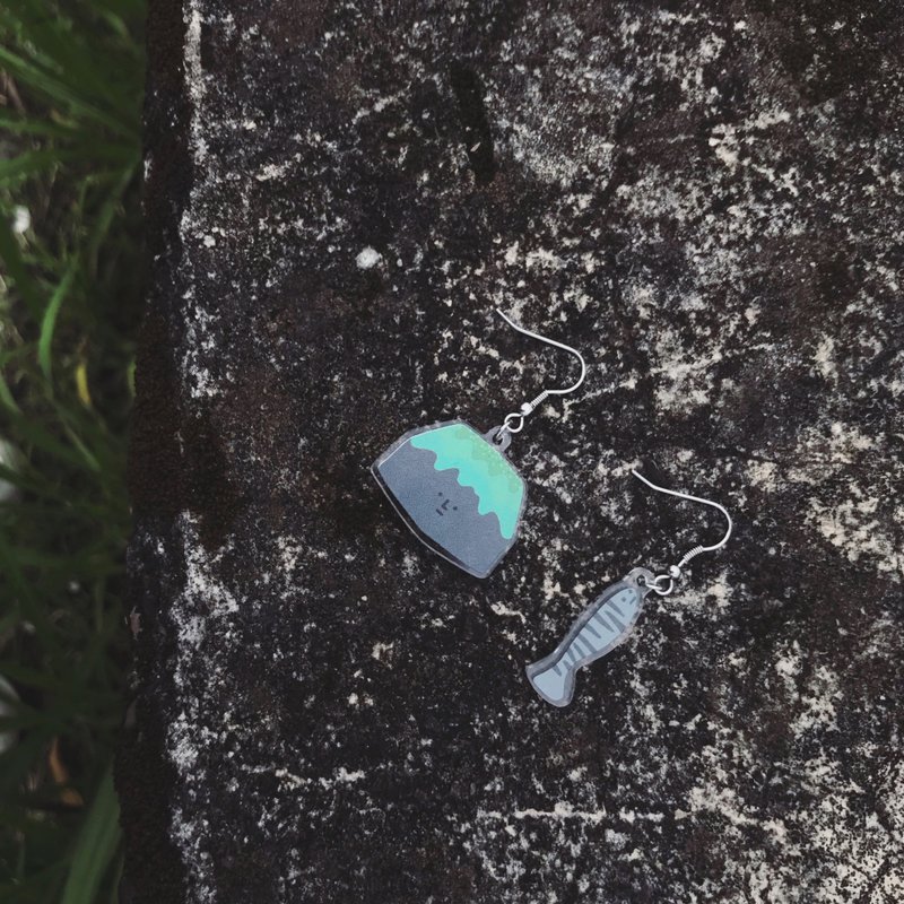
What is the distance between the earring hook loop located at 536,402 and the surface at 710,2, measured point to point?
Approx. 7.8 cm
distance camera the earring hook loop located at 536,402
Approx. 22.4 cm
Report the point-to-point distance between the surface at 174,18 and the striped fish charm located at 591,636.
Approx. 13.6 cm
